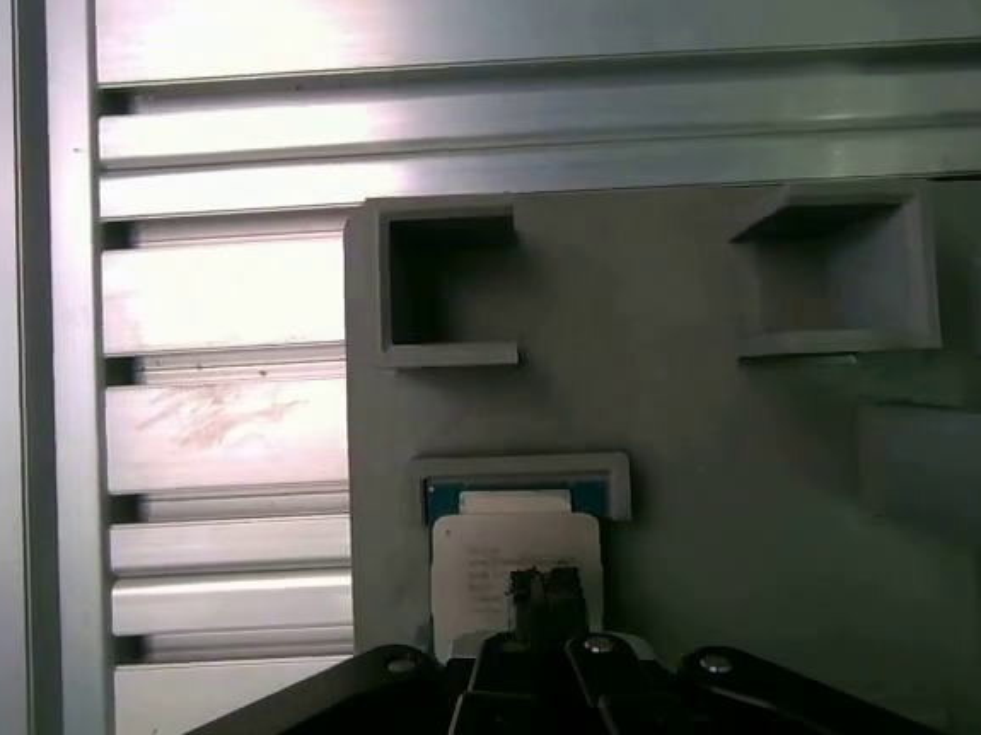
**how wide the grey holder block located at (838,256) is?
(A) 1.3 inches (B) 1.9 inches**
(B)

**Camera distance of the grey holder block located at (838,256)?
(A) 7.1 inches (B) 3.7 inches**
(A)

